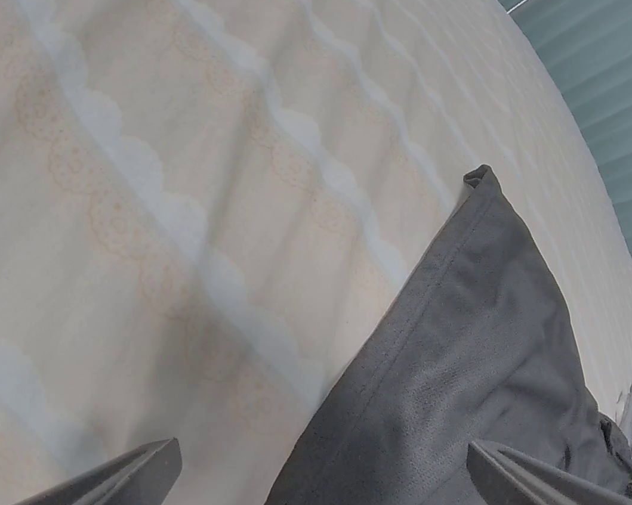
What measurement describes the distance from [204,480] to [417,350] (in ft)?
0.359

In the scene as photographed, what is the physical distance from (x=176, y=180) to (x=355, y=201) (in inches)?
3.19

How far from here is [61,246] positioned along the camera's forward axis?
0.083 m

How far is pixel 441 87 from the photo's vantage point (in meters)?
0.245

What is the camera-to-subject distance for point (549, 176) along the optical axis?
367mm

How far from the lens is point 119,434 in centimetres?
7.6

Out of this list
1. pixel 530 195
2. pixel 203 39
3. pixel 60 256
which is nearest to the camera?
pixel 60 256

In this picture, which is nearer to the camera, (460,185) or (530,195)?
(460,185)

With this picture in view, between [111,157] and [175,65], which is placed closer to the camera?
[111,157]

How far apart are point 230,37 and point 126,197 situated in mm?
100

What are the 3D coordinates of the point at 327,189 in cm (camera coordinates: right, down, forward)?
(0.5, -2.9, 14.3)

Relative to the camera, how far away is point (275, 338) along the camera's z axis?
4.37 inches

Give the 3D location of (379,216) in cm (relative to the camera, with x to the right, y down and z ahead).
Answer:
(3.2, -1.9, 15.7)

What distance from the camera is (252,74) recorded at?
140 mm

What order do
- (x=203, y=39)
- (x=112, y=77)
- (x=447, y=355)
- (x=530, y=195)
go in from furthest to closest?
(x=530, y=195) → (x=447, y=355) → (x=203, y=39) → (x=112, y=77)

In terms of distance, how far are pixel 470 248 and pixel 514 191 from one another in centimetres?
13.5

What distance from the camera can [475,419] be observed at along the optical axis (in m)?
0.150

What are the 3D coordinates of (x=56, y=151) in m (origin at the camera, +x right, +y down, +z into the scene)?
(-0.090, -0.038, 0.088)

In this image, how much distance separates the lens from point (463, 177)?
0.216 m

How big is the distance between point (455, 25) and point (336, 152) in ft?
1.200

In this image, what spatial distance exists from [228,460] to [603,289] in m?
0.658

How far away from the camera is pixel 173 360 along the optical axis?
0.091 metres
